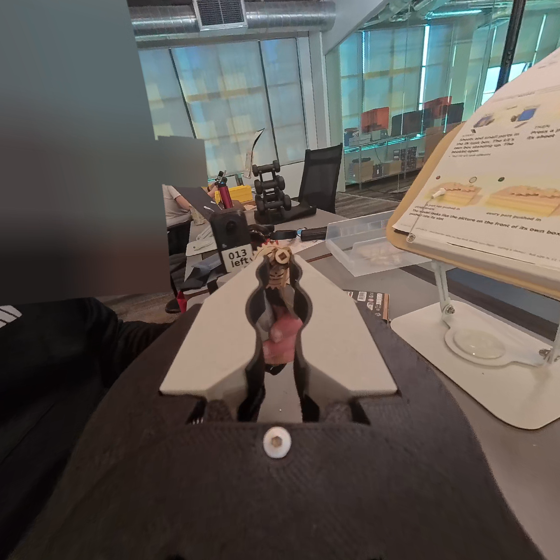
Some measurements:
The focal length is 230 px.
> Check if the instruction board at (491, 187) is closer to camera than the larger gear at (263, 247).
No.
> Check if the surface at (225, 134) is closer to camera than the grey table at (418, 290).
No.
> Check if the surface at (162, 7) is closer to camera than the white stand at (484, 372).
No.
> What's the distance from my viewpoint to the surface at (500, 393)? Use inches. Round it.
About 12 in.
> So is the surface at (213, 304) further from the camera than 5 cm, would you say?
Yes.
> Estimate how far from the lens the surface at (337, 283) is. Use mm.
About 625 mm.
